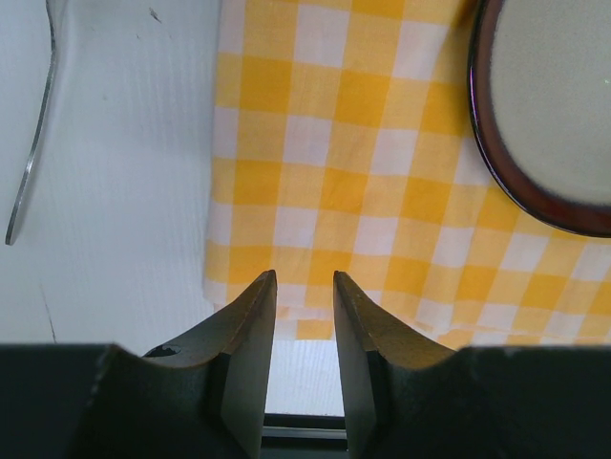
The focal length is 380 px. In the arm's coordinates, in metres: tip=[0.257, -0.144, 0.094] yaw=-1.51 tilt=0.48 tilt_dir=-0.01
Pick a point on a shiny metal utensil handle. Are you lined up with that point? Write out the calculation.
Shiny metal utensil handle: pixel (17, 207)
Spot straight below the gripper: (299, 212)
Error right in the picture ~ -0.167 m
Error up in the picture ~ 0.003 m
Picture right, in the arm's axes = (cos(yaw), sin(yaw)) = (cos(-1.51), sin(-1.51)) = (0.061, -0.998)
Picture up, in the arm's axes = (-sin(yaw), cos(yaw)) = (0.998, 0.061)
Move = error right * picture right + error up * picture up = -0.167 * (0.061, -0.998) + 0.003 * (0.998, 0.061) = (-0.007, 0.167) m
New position = tip + move = (0.257, -0.144) + (-0.007, 0.167) = (0.250, 0.023) m
Distance to move = sqrt((-0.007)**2 + 0.167**2) = 0.167 m
Lined up (within 0.02 m)? 0.167 >= 0.02, so no
